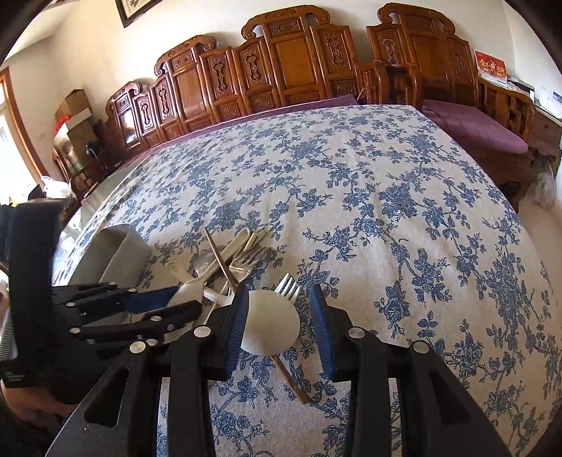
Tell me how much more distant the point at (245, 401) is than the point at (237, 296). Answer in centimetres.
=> roughly 2.4 cm
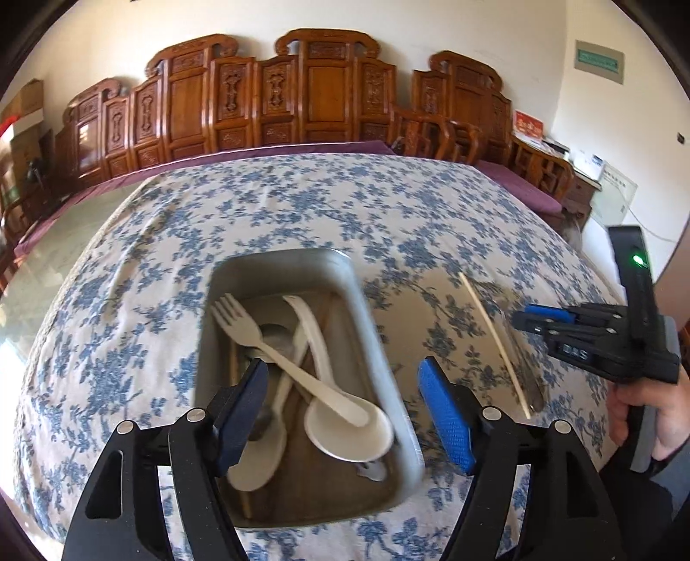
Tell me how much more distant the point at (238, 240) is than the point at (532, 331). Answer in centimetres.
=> roughly 13.0 cm
